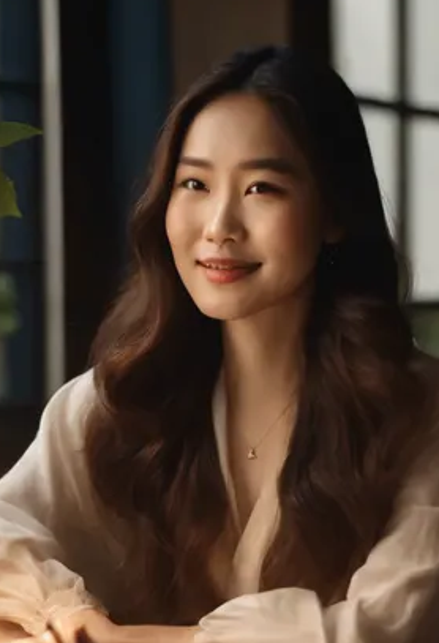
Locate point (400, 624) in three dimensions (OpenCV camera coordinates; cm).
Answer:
(19, 31, 144)

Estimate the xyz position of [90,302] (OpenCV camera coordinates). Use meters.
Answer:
(-0.25, -0.04, 2.80)

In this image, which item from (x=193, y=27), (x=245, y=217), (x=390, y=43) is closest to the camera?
(x=245, y=217)

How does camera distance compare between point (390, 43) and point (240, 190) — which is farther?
point (390, 43)

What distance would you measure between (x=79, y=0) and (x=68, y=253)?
491mm

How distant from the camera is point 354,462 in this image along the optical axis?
1.62m

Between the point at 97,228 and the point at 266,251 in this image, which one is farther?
the point at 97,228

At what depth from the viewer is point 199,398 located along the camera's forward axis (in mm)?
1789

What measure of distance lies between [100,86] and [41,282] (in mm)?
401

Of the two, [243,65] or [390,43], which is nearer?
[243,65]

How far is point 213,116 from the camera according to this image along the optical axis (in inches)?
64.4

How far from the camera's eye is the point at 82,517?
71.5 inches

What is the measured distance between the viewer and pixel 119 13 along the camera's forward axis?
2.82m

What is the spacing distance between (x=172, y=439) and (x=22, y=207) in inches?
46.5

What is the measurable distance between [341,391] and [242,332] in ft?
0.49

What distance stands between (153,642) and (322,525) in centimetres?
25

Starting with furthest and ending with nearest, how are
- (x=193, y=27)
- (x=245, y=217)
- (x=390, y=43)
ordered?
(x=390, y=43) → (x=193, y=27) → (x=245, y=217)

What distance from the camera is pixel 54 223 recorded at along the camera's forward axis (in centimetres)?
280

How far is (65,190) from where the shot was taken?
277 centimetres

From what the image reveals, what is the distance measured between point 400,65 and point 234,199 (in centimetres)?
217

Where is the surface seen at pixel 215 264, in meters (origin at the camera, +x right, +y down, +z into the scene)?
(0.00, -0.06, 1.60)

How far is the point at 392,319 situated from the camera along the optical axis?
1.70m

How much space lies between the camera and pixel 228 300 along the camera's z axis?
5.26ft
